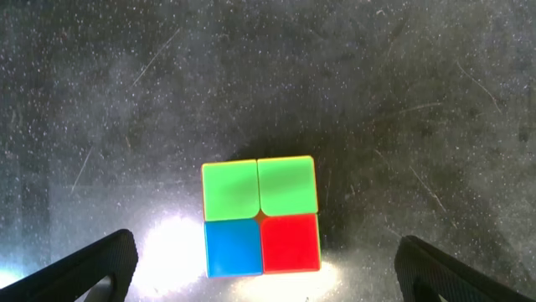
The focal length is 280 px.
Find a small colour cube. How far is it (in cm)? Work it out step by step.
Position in the image: (289, 231)
Opposite edges: (261, 246), (318, 241)
Span in pixels = √((318 - 261)² + (246 - 241)²) = 57 px
True span ≈ 2.5 cm
Depth = focal length × true span / span in pixels = 280 × 2.5 / 57 = 12.3 cm
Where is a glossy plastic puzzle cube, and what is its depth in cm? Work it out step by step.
Position in the image: (260, 192)
Opposite edges: (257, 160), (264, 273)
Span in pixels = √((264 - 257)² + (273 - 160)²) = 113 px
True span ≈ 4.9 cm
Depth = focal length × true span / span in pixels = 280 × 4.9 / 113 = 12.1 cm
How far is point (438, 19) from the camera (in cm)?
17.4
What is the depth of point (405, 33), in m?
0.17
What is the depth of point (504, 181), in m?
0.17
